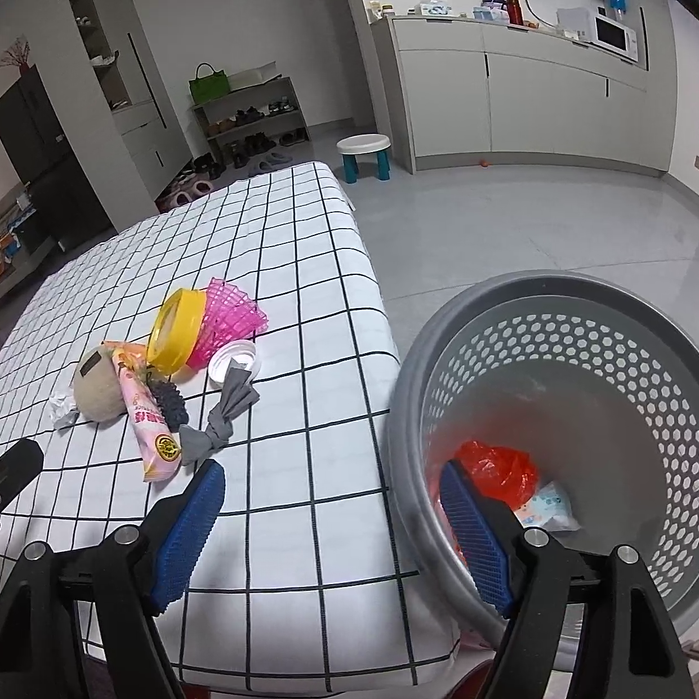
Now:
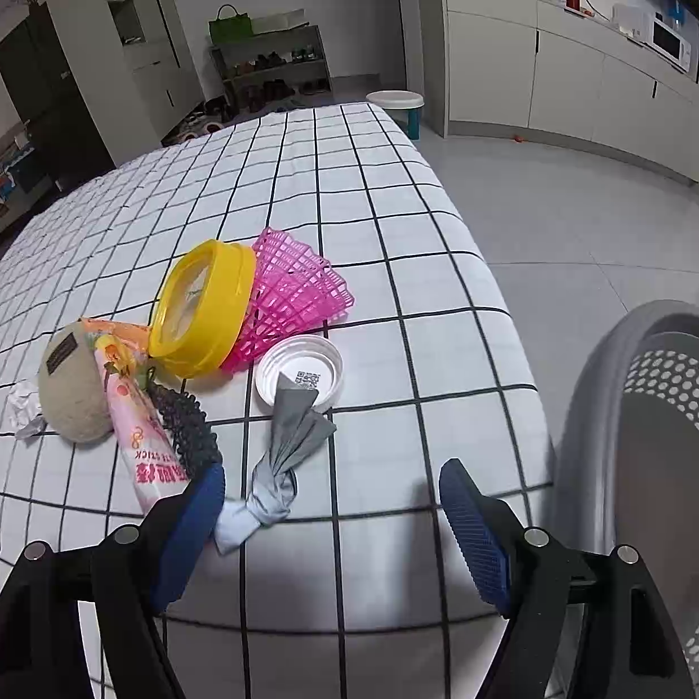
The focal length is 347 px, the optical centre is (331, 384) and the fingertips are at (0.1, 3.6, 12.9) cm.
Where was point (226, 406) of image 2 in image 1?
[194, 388]
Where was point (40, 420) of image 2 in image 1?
[73, 414]
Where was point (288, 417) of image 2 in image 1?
[232, 387]
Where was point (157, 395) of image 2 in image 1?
[151, 384]
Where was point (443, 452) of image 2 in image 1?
[315, 397]
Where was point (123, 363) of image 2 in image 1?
[129, 363]
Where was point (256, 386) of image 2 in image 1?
[209, 373]
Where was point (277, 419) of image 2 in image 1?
[225, 390]
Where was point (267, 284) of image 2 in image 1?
[213, 312]
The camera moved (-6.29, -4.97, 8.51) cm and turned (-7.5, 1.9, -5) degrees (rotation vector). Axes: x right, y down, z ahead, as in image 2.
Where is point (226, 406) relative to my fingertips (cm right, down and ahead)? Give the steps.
Match in image 1: (194, 388)
Lens distortion: small
Corrected for the turn = (194, 388) rotated by (7.5, -1.9, 5) degrees = (181, 329)
Disparity in y = 329 - 406 = -77 px
Pixels from centre = 329 - 384 = -55 px
Depth = (focal length * move down - pixels from centre * move ahead) / disparity = (347 * (-4.97) - (-55) * 8.51) / (-77) = (-1724.59 - (-468.05)) / (-77) = -1256.54 / (-77) = 16.3 cm
Right of the camera: about -5.1 cm
Down from the camera: about 1.1 cm
From the fingertips = (right, down, depth) - fingertips = (-5.1, 1.1, 16.3) - (0.1, 3.6, 12.9) = (-5.2, -2.5, 3.4) cm
Would the fingertips close on that exact spot? no
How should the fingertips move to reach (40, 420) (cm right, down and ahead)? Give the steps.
Match in image 1: (73, 414)
Lens distortion: too large to triangulate
Estimated depth: about 16.6 cm
Right of the camera: about -19.0 cm
Down from the camera: about 2.4 cm
From the fingertips = (right, down, depth) - fingertips = (-19.0, 2.4, 16.6) - (0.1, 3.6, 12.9) = (-19.1, -1.2, 3.7) cm
Would the fingertips close on that exact spot? no
